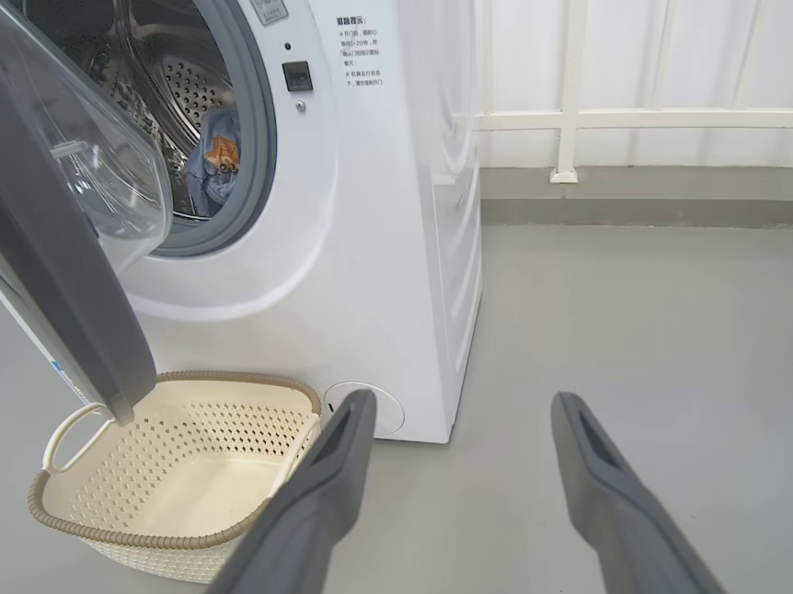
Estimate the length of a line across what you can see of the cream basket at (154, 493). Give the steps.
Real size ≈ 23.0 cm
Edge pixels: (120, 562), (216, 372)
Apparent size = √((216 − 120)² + (562 − 372)²) = 213 px
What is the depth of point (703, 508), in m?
0.524
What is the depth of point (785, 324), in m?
0.795
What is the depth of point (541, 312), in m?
0.875
